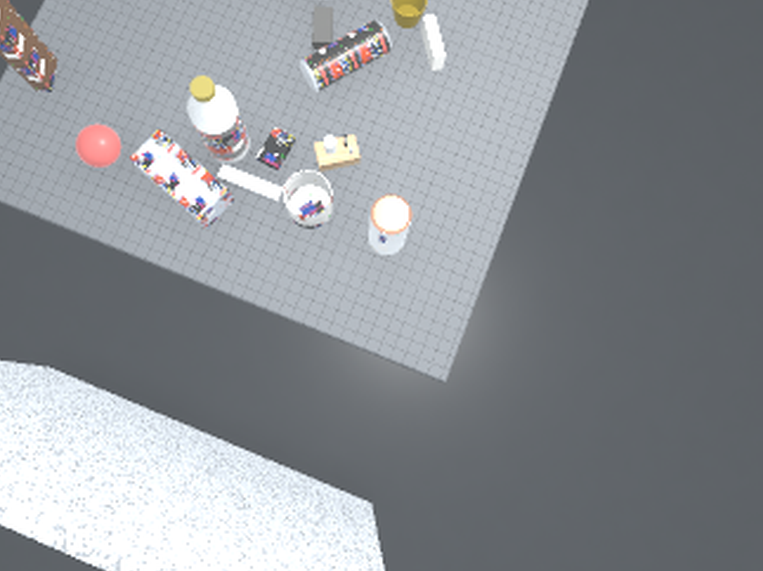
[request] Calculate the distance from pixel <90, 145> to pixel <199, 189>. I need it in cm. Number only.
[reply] 16.7
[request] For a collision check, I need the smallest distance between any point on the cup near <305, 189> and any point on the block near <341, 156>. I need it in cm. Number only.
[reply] 2.4
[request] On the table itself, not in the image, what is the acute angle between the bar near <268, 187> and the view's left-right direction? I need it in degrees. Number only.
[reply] 22
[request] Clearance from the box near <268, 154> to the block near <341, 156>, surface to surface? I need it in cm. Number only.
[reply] 3.1
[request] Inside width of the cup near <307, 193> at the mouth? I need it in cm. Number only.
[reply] 6.4
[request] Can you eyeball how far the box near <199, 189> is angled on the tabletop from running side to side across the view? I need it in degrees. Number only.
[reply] 41
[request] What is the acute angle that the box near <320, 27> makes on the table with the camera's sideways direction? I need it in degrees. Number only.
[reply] 88
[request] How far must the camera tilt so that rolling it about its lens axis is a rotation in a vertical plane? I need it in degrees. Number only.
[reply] 80
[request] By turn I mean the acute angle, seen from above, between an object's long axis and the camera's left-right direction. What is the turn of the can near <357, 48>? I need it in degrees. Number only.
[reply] 32
